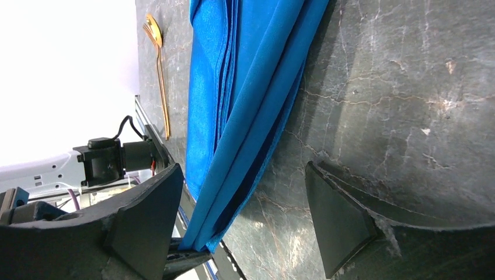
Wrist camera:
Along the approach direction, how far must the gripper still advance to reach the spoon at (150,26)? Roughly is fine.
=> 349 mm
From the camera, how far is the blue cloth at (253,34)? Roughly is fine.
=> 182 mm
aligned with the blue cloth within 24 mm?
=> no
How far do the fingertips need to slide left or right to match up with the spoon at (150,26)? Roughly is fine.
=> 166 mm to the left
